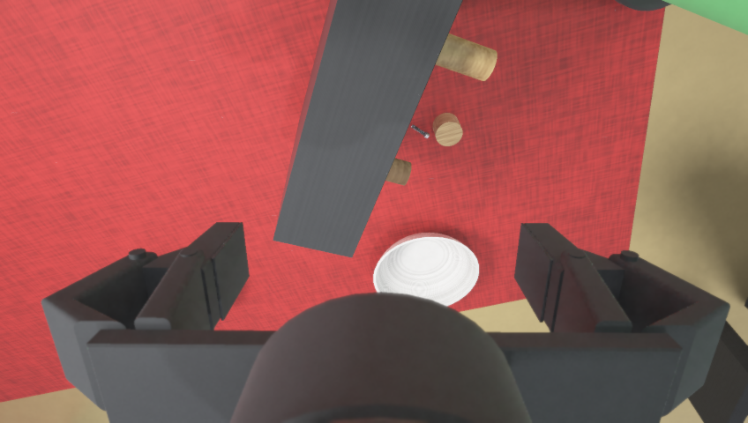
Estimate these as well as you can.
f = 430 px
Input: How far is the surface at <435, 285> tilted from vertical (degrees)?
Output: 42 degrees
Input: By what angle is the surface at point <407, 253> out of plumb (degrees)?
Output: 90 degrees
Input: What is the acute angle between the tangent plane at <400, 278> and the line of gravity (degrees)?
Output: 48 degrees
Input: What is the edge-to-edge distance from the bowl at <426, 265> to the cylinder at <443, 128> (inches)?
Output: 4.4in
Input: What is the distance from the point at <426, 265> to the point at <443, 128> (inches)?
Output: 8.6in
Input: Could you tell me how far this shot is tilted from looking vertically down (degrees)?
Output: 38 degrees
